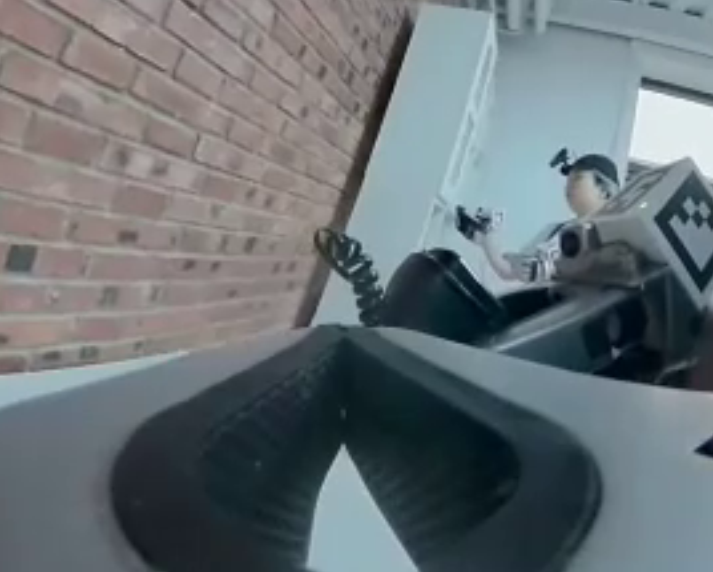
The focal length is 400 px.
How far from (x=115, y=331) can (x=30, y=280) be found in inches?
8.48

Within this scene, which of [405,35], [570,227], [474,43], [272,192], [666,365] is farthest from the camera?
[405,35]

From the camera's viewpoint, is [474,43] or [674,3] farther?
[674,3]

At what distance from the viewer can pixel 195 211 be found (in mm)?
748

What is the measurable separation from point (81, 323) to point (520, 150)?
233.2cm

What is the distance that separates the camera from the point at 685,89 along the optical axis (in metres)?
2.132

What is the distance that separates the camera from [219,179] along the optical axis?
768 mm

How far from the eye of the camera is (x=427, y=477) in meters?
0.091

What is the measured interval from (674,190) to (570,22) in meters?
2.685

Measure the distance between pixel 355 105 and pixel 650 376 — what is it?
1.148 metres

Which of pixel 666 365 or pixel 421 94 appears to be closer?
pixel 666 365

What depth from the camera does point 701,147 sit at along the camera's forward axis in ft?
7.157

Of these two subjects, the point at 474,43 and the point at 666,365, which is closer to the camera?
the point at 666,365

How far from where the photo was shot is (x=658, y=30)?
1860 mm

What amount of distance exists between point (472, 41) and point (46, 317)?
1354 mm

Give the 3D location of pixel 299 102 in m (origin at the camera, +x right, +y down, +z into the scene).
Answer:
(-0.139, -0.433, 0.888)

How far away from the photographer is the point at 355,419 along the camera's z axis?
114 mm

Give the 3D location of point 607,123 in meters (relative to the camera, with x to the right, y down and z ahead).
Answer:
(1.560, -0.873, 2.106)

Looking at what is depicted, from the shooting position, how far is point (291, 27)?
732 mm

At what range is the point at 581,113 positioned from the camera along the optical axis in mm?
2134

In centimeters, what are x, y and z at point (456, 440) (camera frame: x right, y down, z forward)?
(1.9, 3.0, 8.1)

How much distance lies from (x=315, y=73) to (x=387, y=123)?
1.346ft

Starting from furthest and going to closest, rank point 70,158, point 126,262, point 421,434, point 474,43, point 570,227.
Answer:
point 474,43, point 126,262, point 70,158, point 570,227, point 421,434
